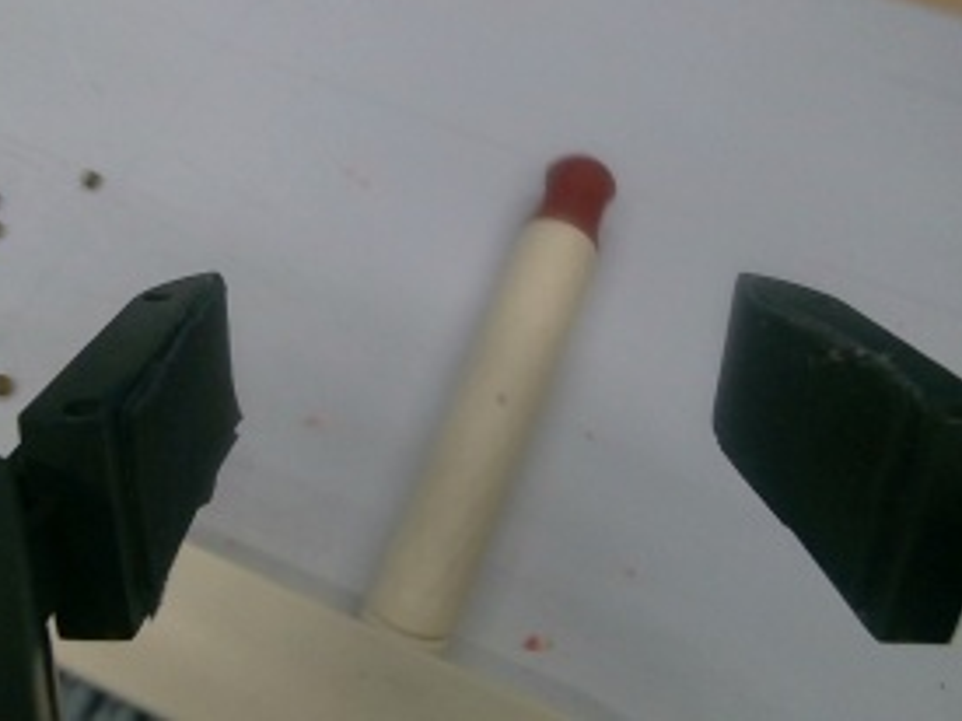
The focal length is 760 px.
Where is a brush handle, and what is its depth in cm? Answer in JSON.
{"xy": [428, 572], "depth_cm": 18.0}
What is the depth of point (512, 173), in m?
0.248
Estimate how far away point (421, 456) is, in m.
0.198
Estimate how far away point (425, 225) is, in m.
0.234
